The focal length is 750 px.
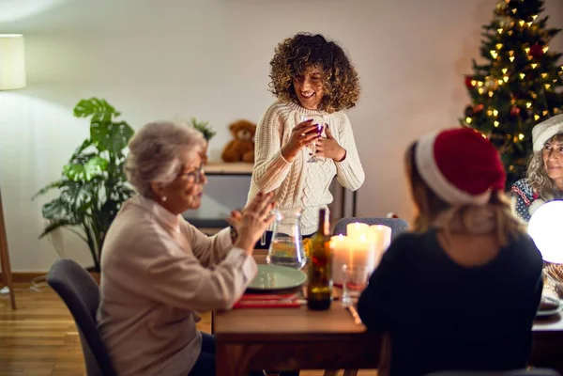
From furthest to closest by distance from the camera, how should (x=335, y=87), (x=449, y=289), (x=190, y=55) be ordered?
(x=190, y=55), (x=335, y=87), (x=449, y=289)

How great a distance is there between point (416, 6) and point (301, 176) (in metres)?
2.53

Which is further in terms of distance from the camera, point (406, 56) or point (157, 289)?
point (406, 56)

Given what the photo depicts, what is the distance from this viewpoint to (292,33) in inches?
198

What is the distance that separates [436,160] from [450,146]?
5 cm

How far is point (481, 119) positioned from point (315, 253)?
2.86 metres

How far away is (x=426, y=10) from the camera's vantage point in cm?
509

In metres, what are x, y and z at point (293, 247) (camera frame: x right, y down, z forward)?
(0.04, 0.20, 2.52)

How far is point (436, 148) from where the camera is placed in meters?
1.85

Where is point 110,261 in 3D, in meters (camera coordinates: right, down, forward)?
(-0.48, 0.21, 2.09)

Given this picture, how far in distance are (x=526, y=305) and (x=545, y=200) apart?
1.31 m

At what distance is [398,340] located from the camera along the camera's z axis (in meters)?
1.90

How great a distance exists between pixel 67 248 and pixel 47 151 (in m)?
0.67

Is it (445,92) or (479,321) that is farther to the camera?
(445,92)

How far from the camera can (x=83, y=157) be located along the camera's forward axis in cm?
472

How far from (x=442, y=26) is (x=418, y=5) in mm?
227

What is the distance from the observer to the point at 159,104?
500cm

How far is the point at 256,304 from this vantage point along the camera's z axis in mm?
2182

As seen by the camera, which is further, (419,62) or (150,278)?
(419,62)

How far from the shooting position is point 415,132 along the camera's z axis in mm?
5250

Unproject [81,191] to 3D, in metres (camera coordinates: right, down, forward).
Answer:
(-1.25, 0.02, 4.66)

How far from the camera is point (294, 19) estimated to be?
16.4 ft

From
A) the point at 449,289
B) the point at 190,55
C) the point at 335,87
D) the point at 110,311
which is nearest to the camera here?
the point at 449,289
